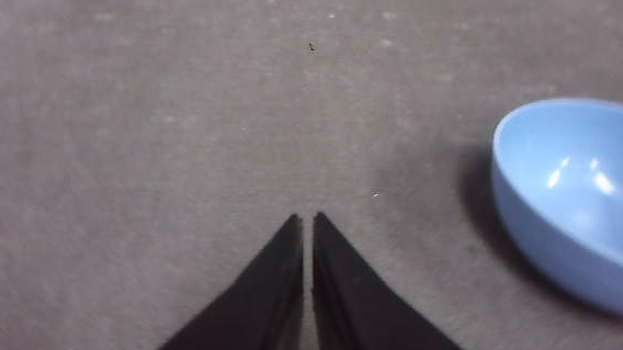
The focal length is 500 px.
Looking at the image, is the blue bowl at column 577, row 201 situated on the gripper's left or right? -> right
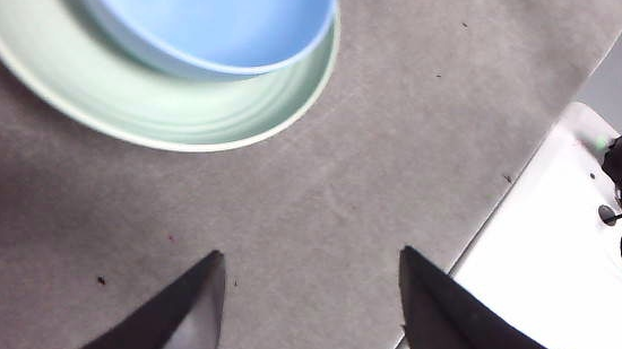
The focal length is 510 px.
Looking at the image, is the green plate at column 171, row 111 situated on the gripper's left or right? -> left
